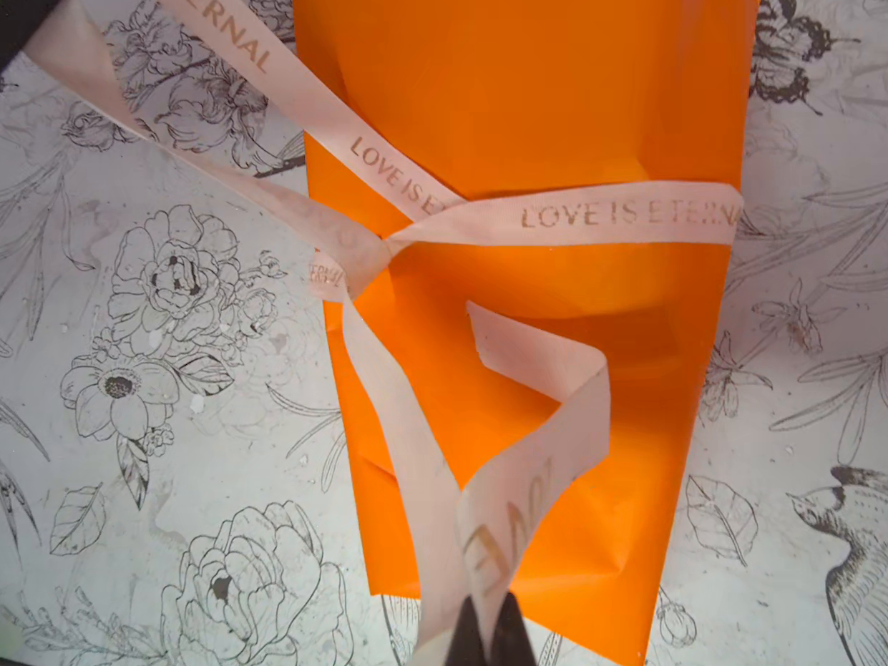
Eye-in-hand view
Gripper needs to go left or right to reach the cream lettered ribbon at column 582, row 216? right
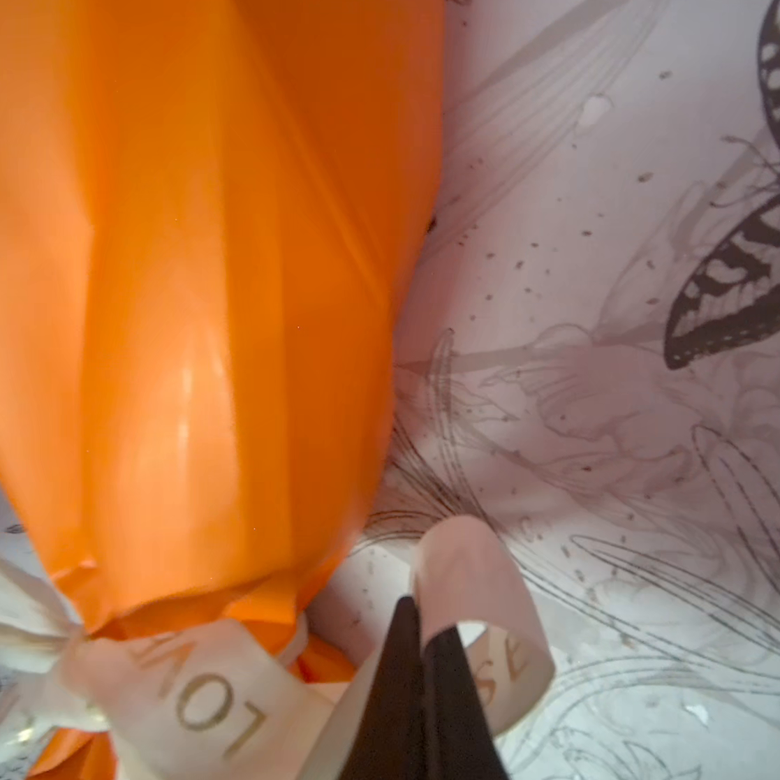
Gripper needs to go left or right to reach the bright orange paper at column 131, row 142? left
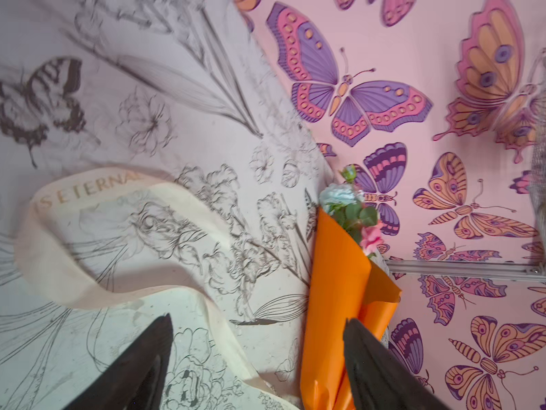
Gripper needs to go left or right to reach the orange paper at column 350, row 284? right
